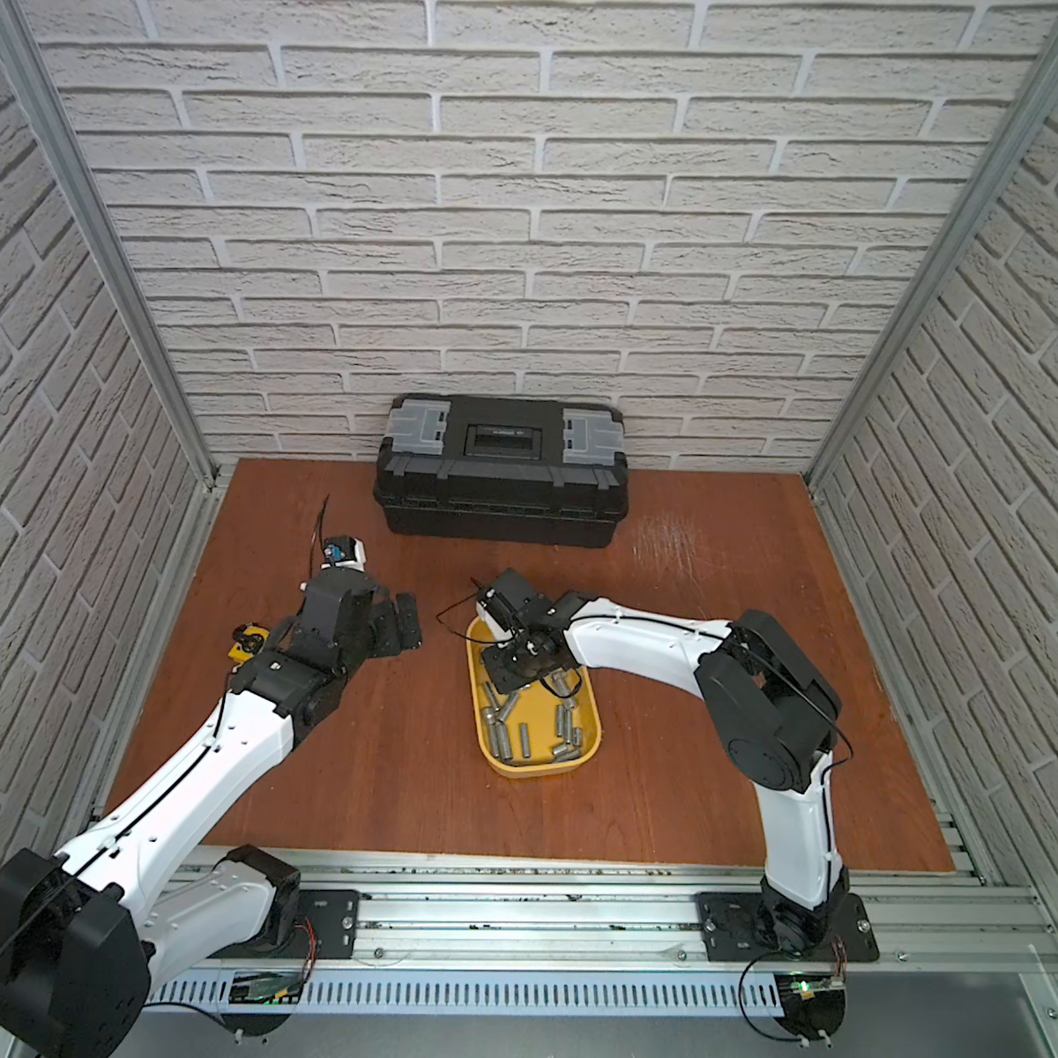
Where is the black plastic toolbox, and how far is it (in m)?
(461, 468), 1.005 m
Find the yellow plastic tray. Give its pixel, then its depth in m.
(525, 730), 0.905 m
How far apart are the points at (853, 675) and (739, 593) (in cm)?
20.2
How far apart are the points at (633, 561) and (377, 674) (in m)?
0.475
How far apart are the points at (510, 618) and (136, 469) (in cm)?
67.2
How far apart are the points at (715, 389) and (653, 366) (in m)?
0.125
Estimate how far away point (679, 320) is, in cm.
102.7
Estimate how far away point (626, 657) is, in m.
0.633
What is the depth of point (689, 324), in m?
1.036
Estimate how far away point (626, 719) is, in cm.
92.5
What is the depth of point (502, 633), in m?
0.791
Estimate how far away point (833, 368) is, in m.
1.096
